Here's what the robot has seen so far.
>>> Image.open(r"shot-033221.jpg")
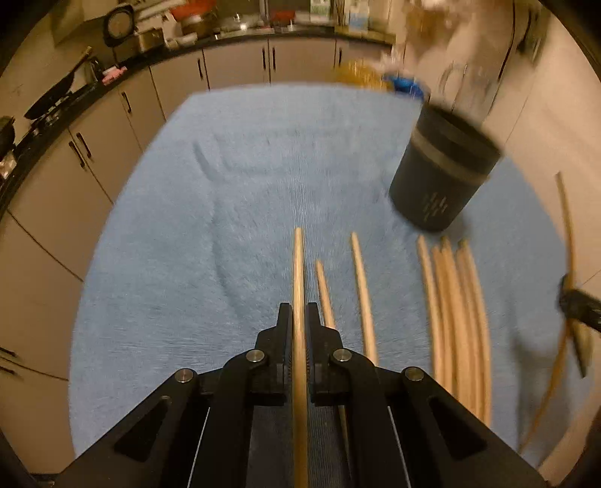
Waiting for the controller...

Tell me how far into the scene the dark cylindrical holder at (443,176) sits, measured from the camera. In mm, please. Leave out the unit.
142
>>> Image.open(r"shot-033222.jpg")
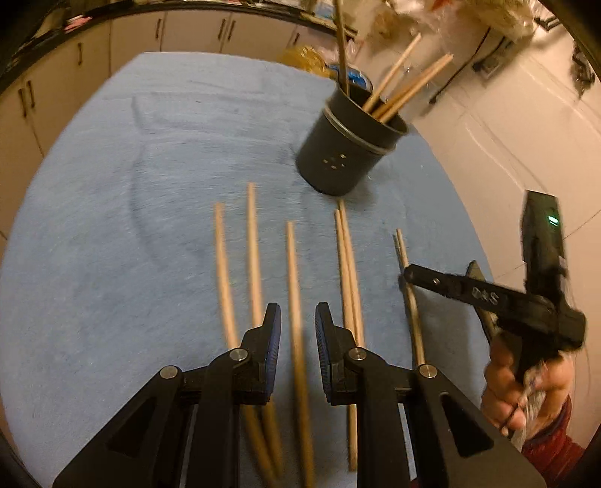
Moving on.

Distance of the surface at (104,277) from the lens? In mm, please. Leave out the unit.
120
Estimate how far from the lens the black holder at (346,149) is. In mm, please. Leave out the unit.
188
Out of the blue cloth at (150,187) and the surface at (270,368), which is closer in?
surface at (270,368)
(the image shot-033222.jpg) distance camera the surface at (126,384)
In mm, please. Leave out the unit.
97
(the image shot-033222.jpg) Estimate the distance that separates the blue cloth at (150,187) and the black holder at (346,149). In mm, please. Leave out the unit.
175
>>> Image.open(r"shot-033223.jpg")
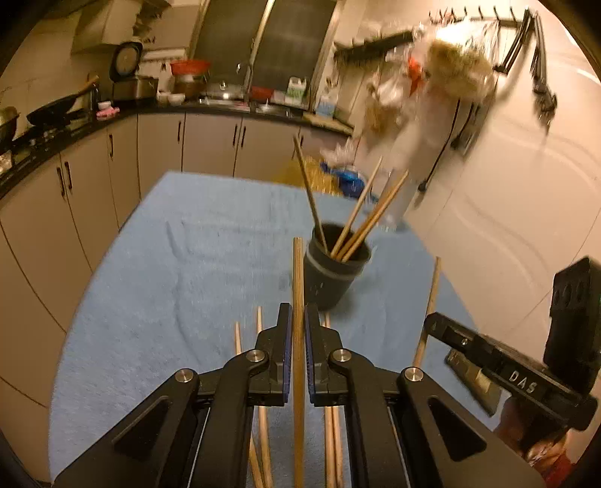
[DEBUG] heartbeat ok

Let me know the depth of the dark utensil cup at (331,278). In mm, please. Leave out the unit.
275
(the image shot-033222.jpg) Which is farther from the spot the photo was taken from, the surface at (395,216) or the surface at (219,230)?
surface at (395,216)
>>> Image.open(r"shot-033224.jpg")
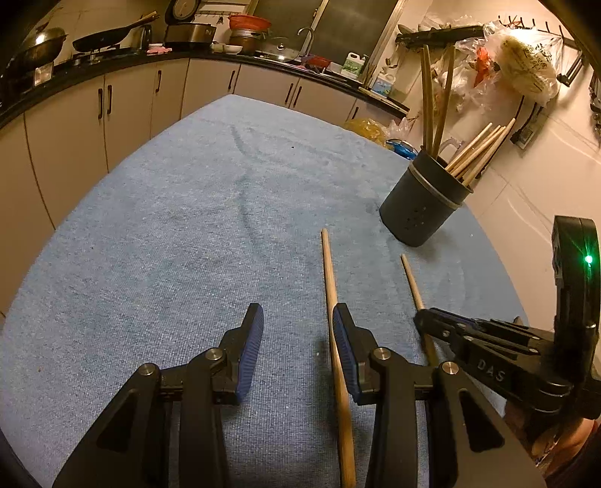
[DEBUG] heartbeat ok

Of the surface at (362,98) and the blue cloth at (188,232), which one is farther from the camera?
surface at (362,98)
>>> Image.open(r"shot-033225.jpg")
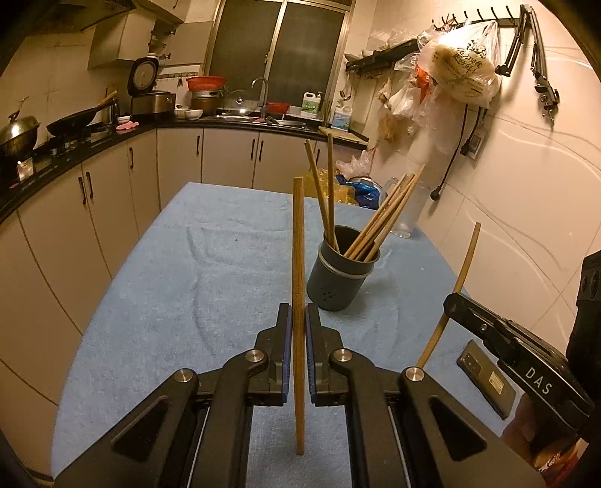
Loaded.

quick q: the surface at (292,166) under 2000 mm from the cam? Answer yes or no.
yes
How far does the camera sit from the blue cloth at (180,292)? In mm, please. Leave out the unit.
289
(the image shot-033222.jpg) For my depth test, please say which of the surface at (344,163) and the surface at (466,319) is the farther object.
surface at (466,319)
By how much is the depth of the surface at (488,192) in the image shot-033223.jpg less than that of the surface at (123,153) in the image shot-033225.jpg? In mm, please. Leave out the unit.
405
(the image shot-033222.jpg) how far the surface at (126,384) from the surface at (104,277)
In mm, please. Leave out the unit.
75
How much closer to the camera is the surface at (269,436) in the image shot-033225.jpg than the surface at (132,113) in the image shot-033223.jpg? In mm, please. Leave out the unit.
764
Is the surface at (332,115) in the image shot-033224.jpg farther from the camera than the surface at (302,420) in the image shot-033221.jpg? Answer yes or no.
yes
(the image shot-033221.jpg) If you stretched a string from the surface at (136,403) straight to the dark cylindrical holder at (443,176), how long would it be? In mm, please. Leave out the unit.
275
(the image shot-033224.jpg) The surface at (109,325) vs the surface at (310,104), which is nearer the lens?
surface at (109,325)
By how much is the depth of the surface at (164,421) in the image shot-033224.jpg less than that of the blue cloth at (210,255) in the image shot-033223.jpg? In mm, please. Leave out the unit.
291
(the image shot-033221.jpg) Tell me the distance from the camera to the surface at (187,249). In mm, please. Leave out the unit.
171
